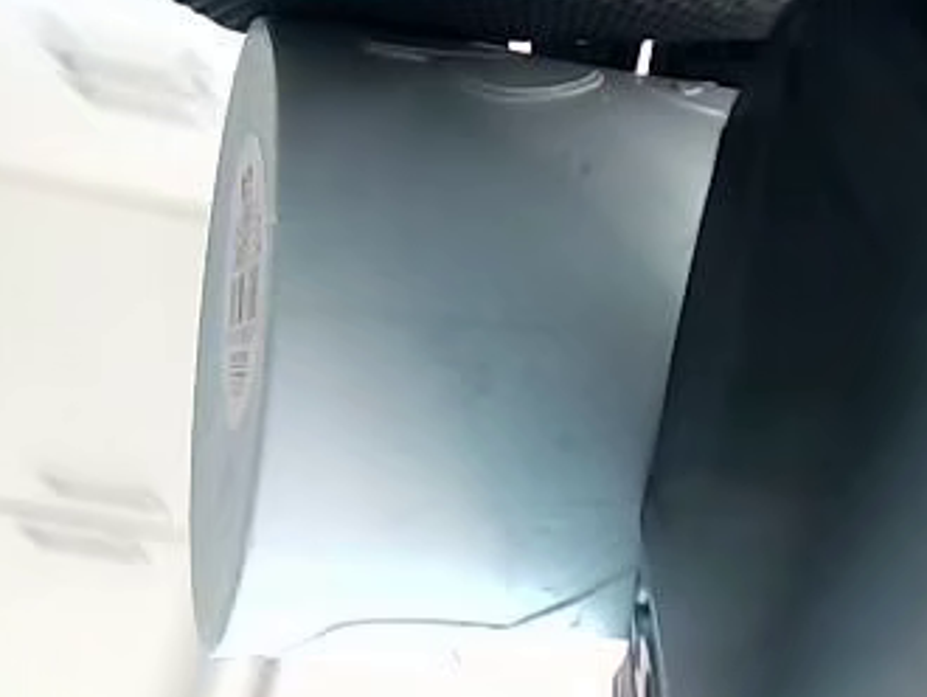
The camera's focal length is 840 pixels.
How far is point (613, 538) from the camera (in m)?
0.076
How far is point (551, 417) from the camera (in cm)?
7.5
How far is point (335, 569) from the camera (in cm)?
7.2
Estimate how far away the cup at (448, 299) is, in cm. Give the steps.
Physical span: about 5.5 cm
Endpoints: (396, 623), (487, 57)
Span in pixels = sqrt((487 - 396)^2 + (623 - 57)^2) = 573 px
Depth = focal length * physical span / span in pixels = 840 * 5.5 / 573 = 8.1 cm
